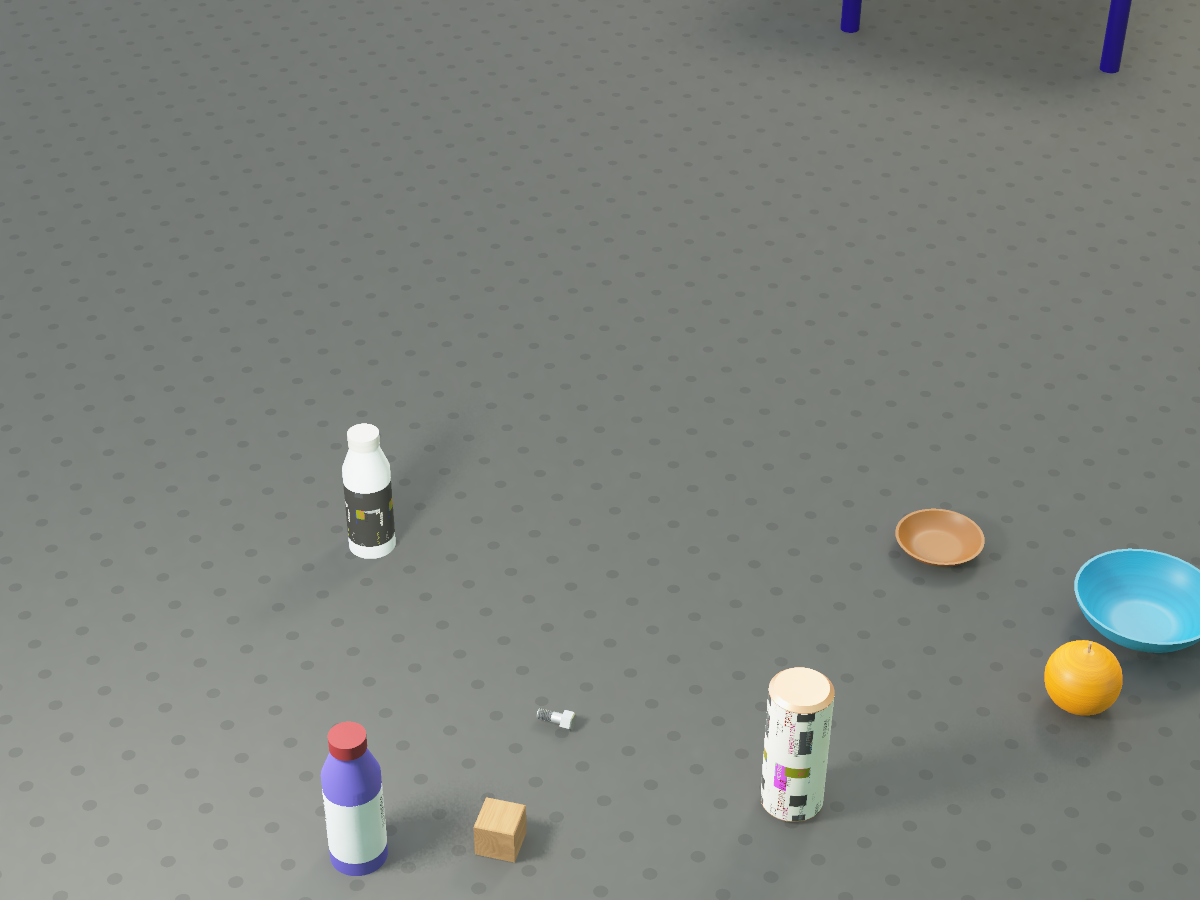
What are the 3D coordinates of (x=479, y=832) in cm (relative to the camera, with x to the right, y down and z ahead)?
(-9.8, 31.1, 158.6)

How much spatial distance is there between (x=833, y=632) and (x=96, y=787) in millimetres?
677

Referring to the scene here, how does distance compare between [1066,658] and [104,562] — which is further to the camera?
[104,562]

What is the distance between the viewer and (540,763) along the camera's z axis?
1687mm

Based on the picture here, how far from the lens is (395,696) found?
1.752 m

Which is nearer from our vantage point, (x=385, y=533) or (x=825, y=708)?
(x=825, y=708)

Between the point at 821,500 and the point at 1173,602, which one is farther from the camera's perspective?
the point at 821,500

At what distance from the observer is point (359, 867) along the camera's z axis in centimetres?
157.9

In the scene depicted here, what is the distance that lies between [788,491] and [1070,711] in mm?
400

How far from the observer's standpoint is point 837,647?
1807mm

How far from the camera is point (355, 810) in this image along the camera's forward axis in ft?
5.051

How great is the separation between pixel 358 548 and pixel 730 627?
0.372 meters

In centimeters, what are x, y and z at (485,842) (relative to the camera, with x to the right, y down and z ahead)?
(-9.3, 32.0, 159.1)

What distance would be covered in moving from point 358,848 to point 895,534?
64.0 centimetres

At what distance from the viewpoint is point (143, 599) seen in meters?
1.856

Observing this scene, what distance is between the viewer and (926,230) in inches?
95.15

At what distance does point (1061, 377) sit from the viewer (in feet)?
7.091
